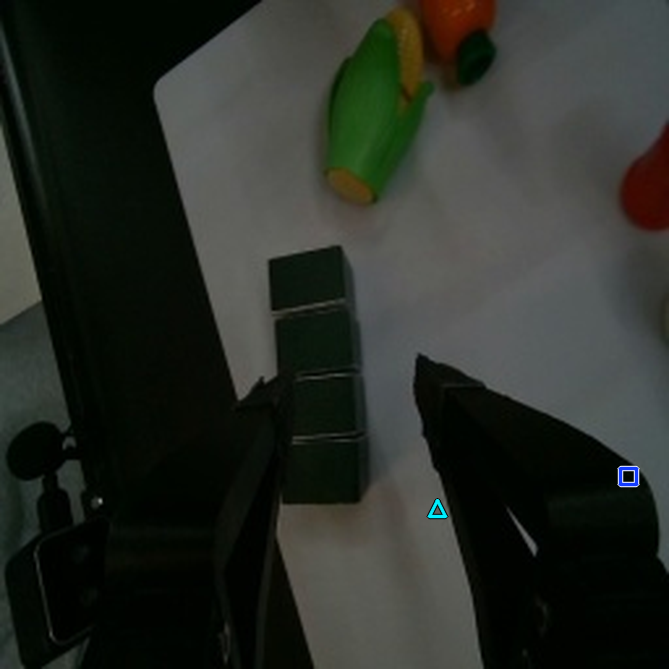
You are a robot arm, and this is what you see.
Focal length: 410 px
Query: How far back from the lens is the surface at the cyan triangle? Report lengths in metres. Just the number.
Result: 0.233
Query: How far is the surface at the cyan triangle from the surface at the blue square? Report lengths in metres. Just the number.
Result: 0.169
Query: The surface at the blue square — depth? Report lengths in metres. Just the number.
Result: 0.074
